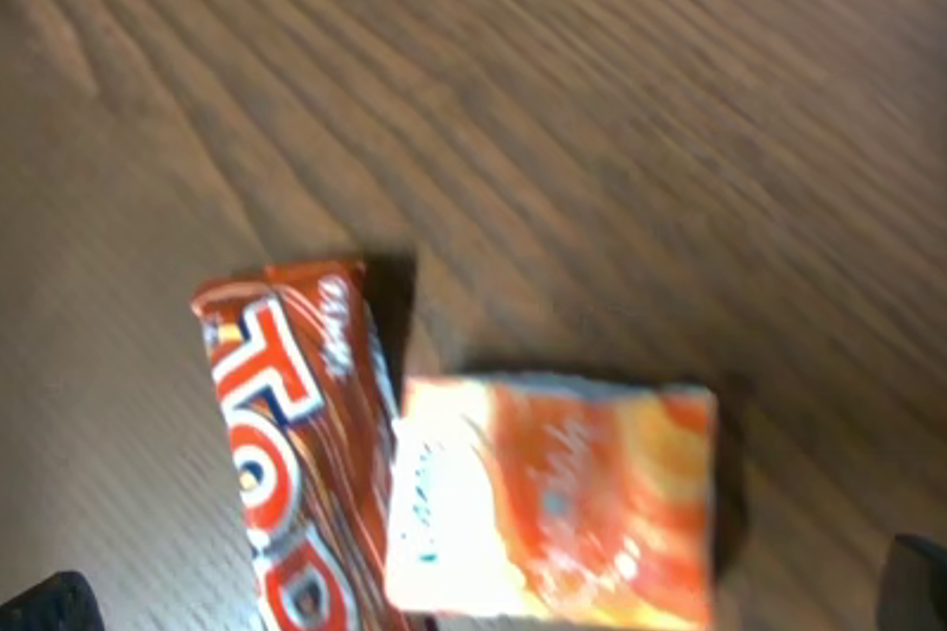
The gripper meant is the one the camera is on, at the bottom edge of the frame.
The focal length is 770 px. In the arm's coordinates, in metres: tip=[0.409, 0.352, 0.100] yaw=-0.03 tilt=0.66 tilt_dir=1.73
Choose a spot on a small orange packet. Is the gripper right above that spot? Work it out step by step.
Small orange packet: at (547, 501)
Going straight down, the gripper lands at: (518, 579)
Error right in the image ≈ 0.007 m
Error up in the image ≈ 0.016 m
Image right, in the arm's axes = (cos(yaw), sin(yaw)) = (cos(-0.03), sin(-0.03)) = (1.000, -0.030)
Image up, in the arm's axes = (-sin(yaw), cos(yaw)) = (0.030, 1.000)
Move = error right · image right + error up · image up = 0.007 · (1.000, -0.030) + 0.016 · (0.030, 1.000) = (0.007, 0.016) m
Goal = tip + move = (0.409, 0.352) + (0.007, 0.016) = (0.416, 0.368) m
Length of the move = √(0.007² + 0.016²) = 0.017 m
Lined up (within 0.02 m)? 0.017 < 0.02, so yes
